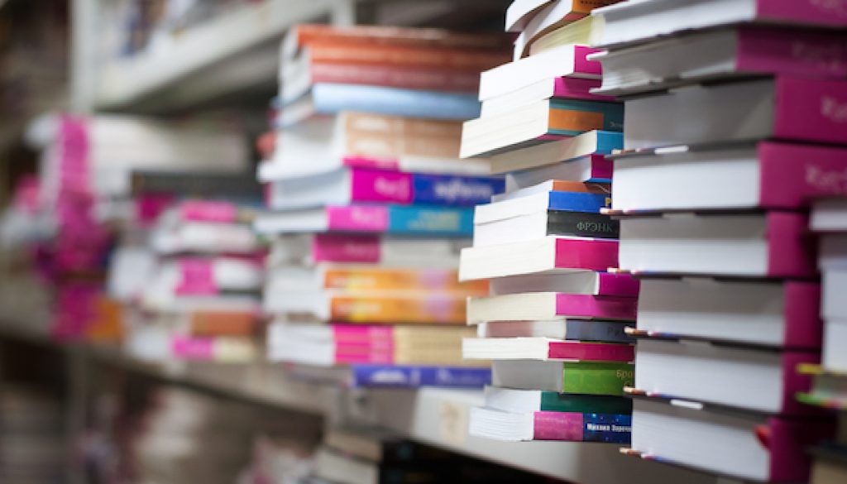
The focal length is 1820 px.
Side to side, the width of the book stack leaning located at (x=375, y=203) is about 0.2 metres.
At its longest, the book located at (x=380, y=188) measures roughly 0.2 metres.
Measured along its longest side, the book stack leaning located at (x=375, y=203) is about 0.3 metres.
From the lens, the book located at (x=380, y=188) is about 1.6 metres away.
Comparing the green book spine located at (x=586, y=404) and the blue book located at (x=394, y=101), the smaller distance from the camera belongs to the green book spine.
